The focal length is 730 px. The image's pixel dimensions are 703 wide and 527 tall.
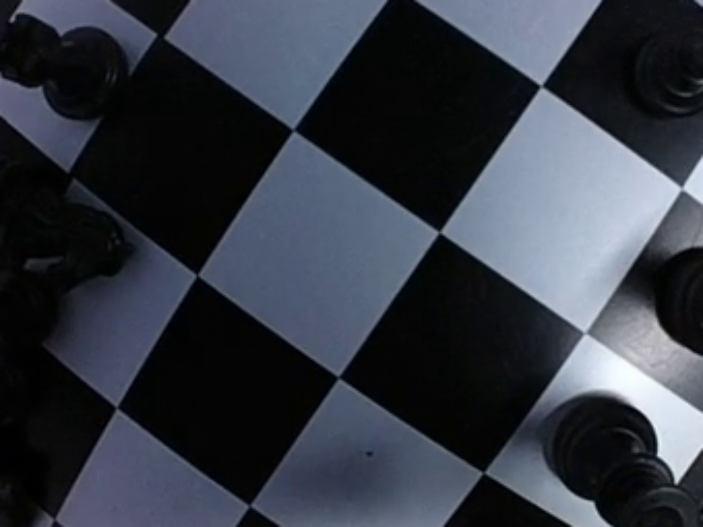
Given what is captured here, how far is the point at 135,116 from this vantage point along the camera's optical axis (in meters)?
0.132

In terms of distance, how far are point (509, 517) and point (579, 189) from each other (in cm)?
6.2

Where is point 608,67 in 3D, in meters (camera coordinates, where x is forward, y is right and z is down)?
(0.121, 0.045, -0.035)

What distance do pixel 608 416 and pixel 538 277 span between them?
1.09 inches

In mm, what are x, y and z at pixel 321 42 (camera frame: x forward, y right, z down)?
(127, -6, -39)

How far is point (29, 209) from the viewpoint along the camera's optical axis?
0.408ft

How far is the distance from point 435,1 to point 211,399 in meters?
0.083

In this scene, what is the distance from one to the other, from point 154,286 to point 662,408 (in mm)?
96

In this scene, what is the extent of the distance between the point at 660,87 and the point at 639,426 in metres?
0.059

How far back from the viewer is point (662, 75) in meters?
0.114

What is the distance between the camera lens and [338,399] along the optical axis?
13.1cm

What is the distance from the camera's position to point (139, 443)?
136 mm

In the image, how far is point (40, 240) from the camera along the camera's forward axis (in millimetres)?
125

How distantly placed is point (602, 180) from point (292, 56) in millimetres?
60

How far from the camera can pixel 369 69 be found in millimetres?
126

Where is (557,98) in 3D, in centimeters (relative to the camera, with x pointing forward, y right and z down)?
(12.3, 3.6, -2.9)

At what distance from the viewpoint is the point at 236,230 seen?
0.131 meters

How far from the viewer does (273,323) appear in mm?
131
